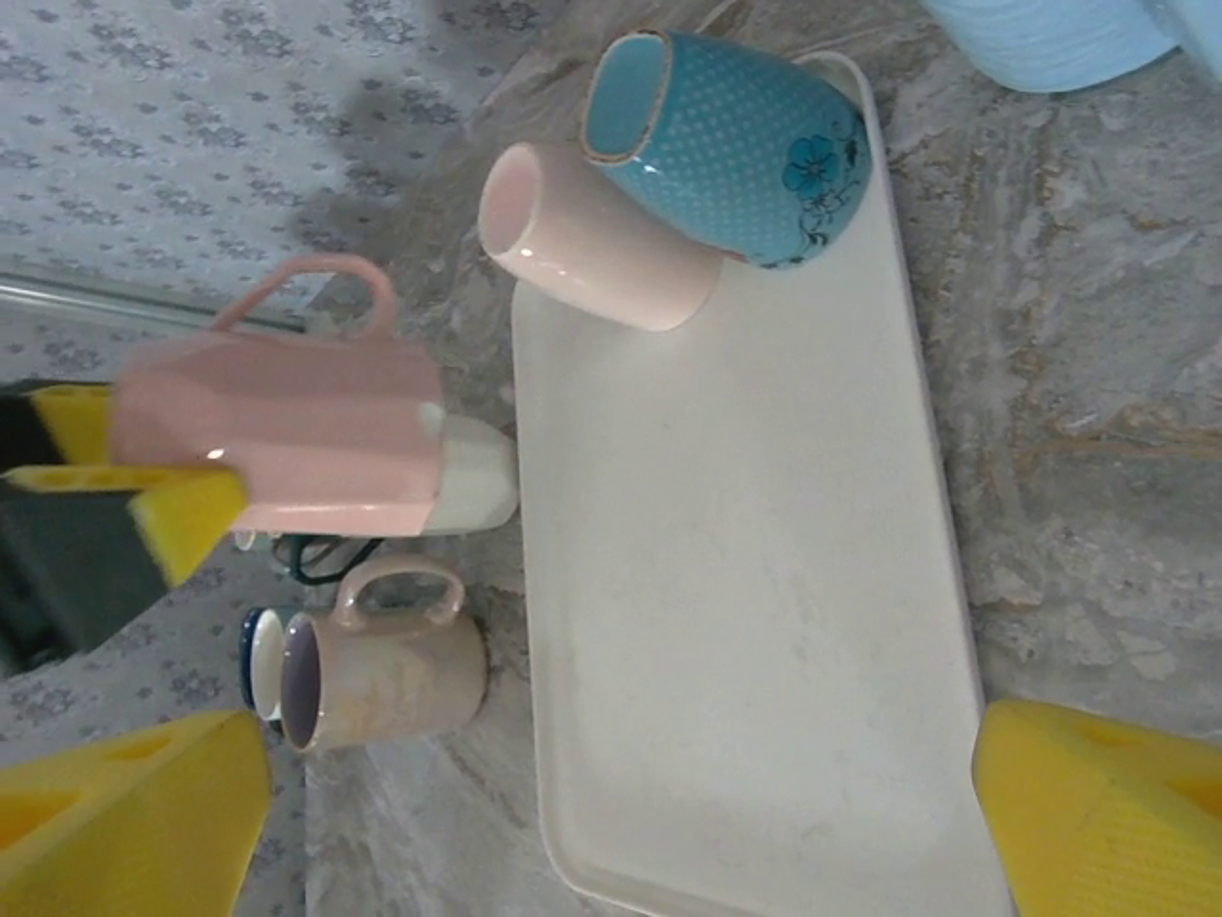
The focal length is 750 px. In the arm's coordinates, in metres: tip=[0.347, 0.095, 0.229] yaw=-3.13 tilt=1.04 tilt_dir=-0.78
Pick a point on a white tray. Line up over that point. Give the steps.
White tray: at (753, 663)
Spot straight below the gripper: (1153, 659)
Offset right in the image ≈ -0.156 m
Offset up in the image ≈ -0.004 m
Image right, in the arm's axes = (cos(yaw), sin(yaw)) = (cos(-3.13), sin(-3.13)) = (-1.000, -0.012)
Image up, in the arm's axes = (-sin(yaw), cos(yaw)) = (0.012, -1.000)
Move = offset right * image right + offset up * image up = -0.156 * (-1.000, -0.012) + (-0.004) * (0.012, -1.000) = (0.156, 0.006) m
New position = tip + move = (0.347, 0.095) + (0.156, 0.006) = (0.503, 0.101) m
Length of the move = sqrt(0.156^2 + 0.006^2) = 0.156 m
Already lined up (within 0.02 m)? 0.156 >= 0.02, so no
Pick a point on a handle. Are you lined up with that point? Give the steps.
Handle: at (350, 616)
Spot straight below the gripper: (1153, 659)
Offset right in the image ≈ -0.399 m
Offset up in the image ≈ 0.023 m
Image right, in the arm's axes = (cos(yaw), sin(yaw)) = (cos(-3.13), sin(-3.13)) = (-1.000, -0.012)
Image up, in the arm's axes = (-sin(yaw), cos(yaw)) = (0.012, -1.000)
Move = offset right * image right + offset up * image up = -0.399 * (-1.000, -0.012) + 0.023 * (0.012, -1.000) = (0.399, -0.018) m
New position = tip + move = (0.347, 0.095) + (0.399, -0.018) = (0.746, 0.077) m
Length of the move = sqrt(0.399^2 + (-0.018)^2) = 0.399 m
Lined up (within 0.02 m)? 0.399 >= 0.02, so no
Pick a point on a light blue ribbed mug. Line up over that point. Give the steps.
Light blue ribbed mug: at (728, 138)
Spot straight below the gripper: (1153, 659)
Offset right in the image ≈ -0.082 m
Offset up in the image ≈ 0.188 m
Image right, in the arm's axes = (cos(yaw), sin(yaw)) = (cos(-3.13), sin(-3.13)) = (-1.000, -0.012)
Image up, in the arm's axes = (-sin(yaw), cos(yaw)) = (0.012, -1.000)
Move = offset right * image right + offset up * image up = -0.082 * (-1.000, -0.012) + 0.188 * (0.012, -1.000) = (0.084, -0.187) m
New position = tip + move = (0.347, 0.095) + (0.084, -0.187) = (0.431, -0.092) m
Length of the move = sqrt(0.084^2 + (-0.187)^2) = 0.205 m
Already lined up (within 0.02 m)? 0.205 >= 0.02, so no
